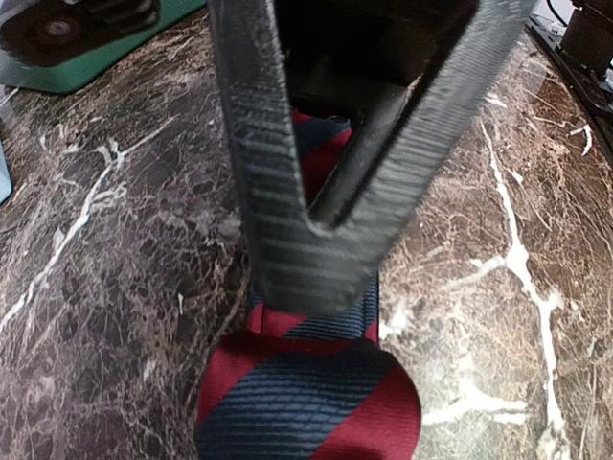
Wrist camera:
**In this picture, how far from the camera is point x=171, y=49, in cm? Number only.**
24.8

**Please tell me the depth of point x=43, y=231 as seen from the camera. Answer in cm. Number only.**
14.3

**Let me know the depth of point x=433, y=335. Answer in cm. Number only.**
11.3

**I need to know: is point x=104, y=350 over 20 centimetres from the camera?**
no

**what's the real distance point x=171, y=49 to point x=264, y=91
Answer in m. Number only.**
0.273

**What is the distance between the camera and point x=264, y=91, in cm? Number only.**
4.2

